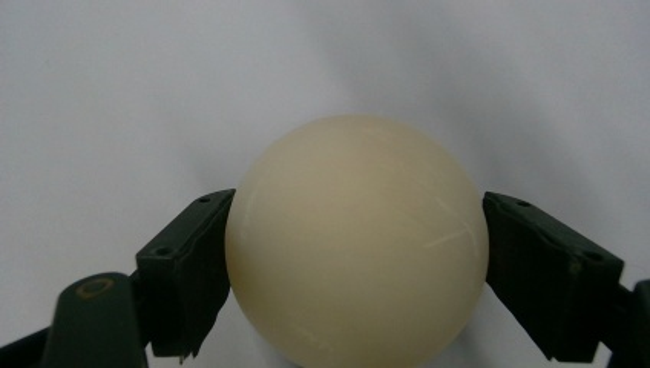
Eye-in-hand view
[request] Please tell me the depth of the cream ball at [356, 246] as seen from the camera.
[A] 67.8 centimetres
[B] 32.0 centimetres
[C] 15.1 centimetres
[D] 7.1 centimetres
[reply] [D] 7.1 centimetres
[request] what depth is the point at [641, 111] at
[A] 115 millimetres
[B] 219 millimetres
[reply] [A] 115 millimetres
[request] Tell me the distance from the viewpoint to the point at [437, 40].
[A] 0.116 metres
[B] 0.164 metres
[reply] [A] 0.116 metres
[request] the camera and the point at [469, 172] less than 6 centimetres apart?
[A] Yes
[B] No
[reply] [B] No
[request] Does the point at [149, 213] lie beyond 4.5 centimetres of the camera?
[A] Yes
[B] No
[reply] [A] Yes
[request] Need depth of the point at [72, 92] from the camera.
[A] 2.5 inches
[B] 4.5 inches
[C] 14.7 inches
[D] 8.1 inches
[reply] [B] 4.5 inches
